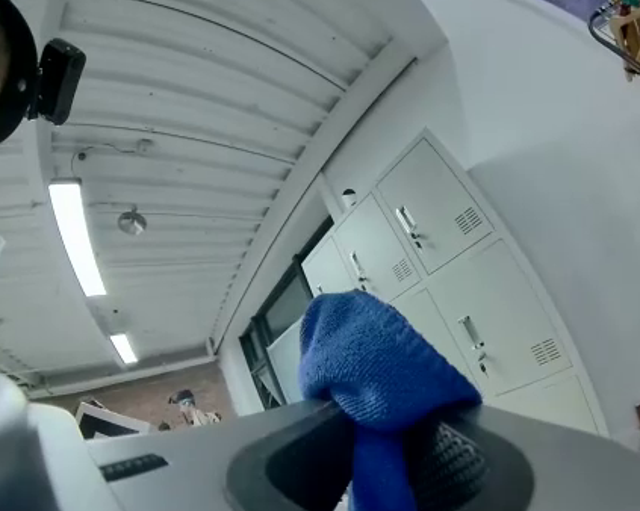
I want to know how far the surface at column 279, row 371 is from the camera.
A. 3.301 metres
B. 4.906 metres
A.
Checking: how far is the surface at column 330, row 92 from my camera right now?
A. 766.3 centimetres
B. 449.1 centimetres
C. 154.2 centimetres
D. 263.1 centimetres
C.
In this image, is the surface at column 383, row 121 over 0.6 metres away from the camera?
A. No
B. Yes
B.
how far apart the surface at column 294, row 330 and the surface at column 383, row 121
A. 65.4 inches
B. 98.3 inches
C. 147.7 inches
B.
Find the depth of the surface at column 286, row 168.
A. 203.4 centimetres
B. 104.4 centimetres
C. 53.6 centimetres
A.
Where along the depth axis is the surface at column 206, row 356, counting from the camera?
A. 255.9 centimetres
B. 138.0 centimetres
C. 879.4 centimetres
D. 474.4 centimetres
D.
